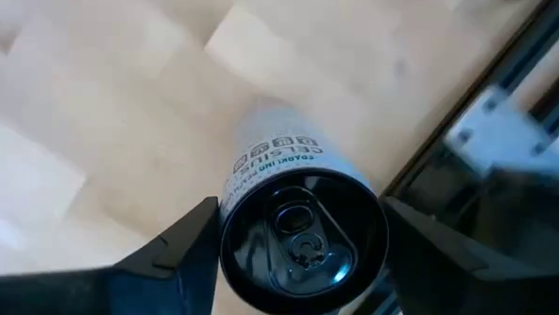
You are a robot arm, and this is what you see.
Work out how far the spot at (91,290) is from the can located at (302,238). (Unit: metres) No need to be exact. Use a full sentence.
The actual distance between the spot at (91,290) and the can located at (302,238) is close to 0.06 metres.
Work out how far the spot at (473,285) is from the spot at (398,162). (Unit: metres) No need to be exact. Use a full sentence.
The actual distance between the spot at (473,285) and the spot at (398,162) is close to 0.20 metres.
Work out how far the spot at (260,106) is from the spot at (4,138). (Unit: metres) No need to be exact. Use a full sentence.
The actual distance between the spot at (260,106) and the spot at (4,138) is close to 0.21 metres.
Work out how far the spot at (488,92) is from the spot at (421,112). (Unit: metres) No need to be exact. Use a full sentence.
The actual distance between the spot at (488,92) and the spot at (421,112) is close to 0.05 metres.
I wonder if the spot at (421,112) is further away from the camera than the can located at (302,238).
yes
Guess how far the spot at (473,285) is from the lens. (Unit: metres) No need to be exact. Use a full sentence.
The estimated depth of the spot at (473,285) from the camera is 0.06 metres.
